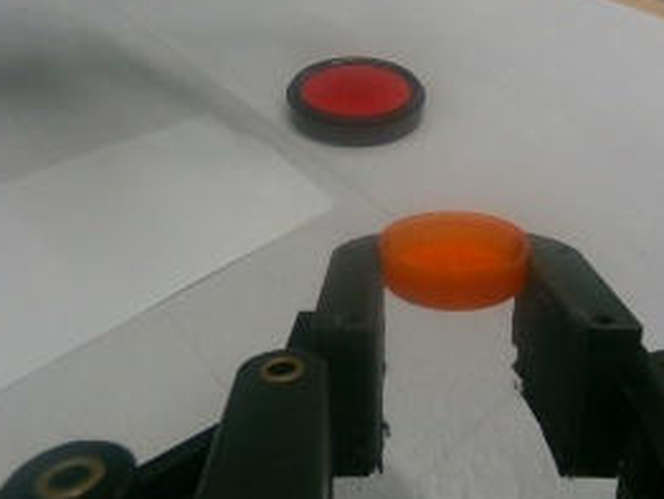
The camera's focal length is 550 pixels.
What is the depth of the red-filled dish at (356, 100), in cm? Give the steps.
Real span ≈ 6.4 cm
Edge pixels: (290, 102), (424, 102)
Apparent span = 424 - 290 = 134 px
Distance from the camera = focal length * real span / apparent span = 550 * 6.4 / 134 = 26.3 cm
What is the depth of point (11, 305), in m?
0.184
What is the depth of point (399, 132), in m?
0.263
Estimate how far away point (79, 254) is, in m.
0.202
